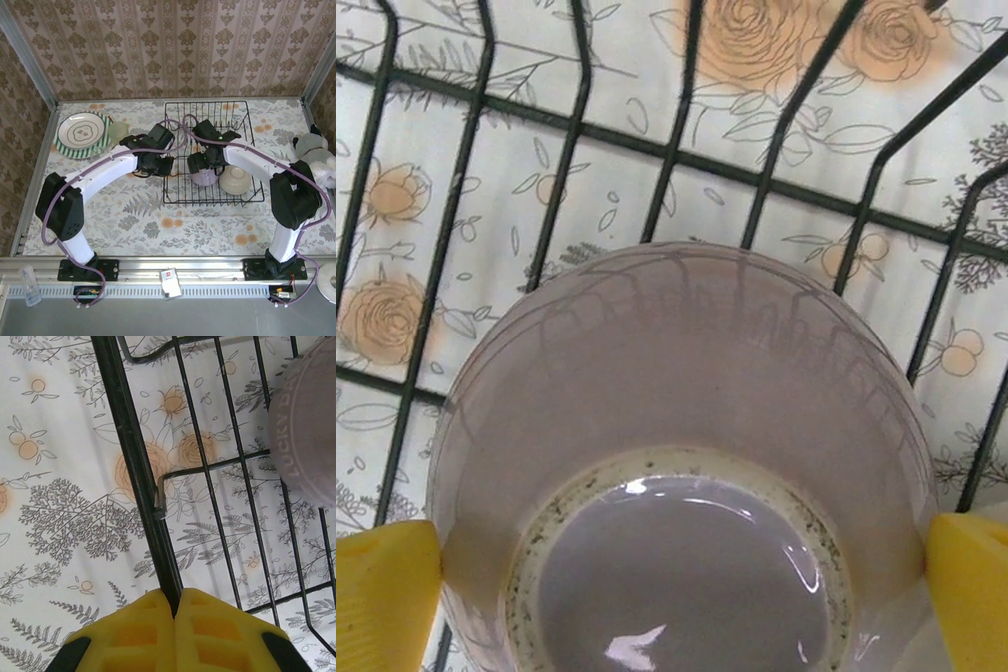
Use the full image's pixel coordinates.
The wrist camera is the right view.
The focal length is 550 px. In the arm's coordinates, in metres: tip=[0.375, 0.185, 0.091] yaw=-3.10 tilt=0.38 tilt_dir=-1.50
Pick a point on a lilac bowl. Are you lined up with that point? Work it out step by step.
Lilac bowl: at (686, 406)
Where the gripper would land: (683, 543)
Gap right in the image: about 0.001 m
Gap up in the image: about 0.025 m
Image right, in the arm's axes = (cos(yaw), sin(yaw)) = (cos(-3.10), sin(-3.10)) = (-0.999, -0.042)
Image up, in the arm's axes = (-sin(yaw), cos(yaw)) = (0.042, -0.999)
Move = gap right * image right + gap up * image up = 0.001 * (-0.999, -0.042) + 0.025 * (0.042, -0.999) = (0.000, -0.025) m
Target = tip + move = (0.375, 0.185) + (0.000, -0.025) = (0.375, 0.160) m
Length of the move = sqrt(0.000^2 + (-0.025)^2) = 0.025 m
Lined up (within 0.02 m)? 0.025 >= 0.02, so no
